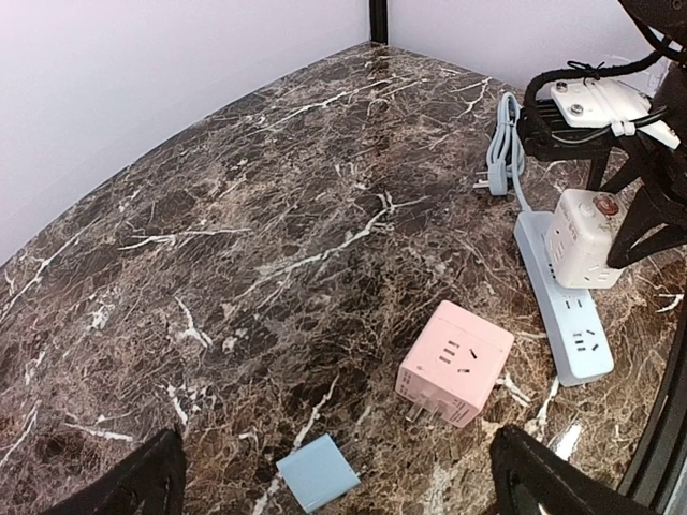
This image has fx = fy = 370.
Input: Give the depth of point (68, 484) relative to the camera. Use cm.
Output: 22.4 centimetres
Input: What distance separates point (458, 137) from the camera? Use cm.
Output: 45.9 centimetres
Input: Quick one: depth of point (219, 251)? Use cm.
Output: 37.1 centimetres
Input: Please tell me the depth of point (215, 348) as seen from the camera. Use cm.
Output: 30.4 centimetres
